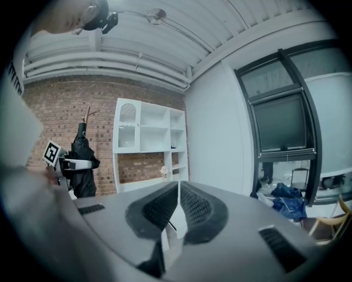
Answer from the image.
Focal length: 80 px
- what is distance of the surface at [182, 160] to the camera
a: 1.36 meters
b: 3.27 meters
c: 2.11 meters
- a
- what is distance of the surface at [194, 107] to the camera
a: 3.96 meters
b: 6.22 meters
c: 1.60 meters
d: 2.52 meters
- c
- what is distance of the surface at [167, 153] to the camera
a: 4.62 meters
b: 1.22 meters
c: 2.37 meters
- b
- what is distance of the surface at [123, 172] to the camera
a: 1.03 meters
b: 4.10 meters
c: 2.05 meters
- a
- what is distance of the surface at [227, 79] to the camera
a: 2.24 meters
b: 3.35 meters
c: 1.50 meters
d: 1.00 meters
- d
